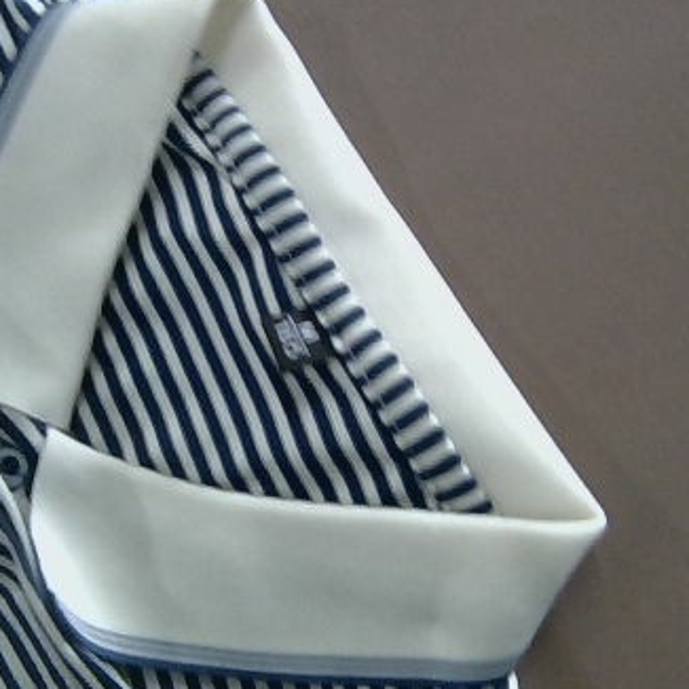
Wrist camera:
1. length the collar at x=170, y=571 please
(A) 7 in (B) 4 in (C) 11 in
A
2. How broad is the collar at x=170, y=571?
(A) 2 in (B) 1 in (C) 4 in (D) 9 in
C
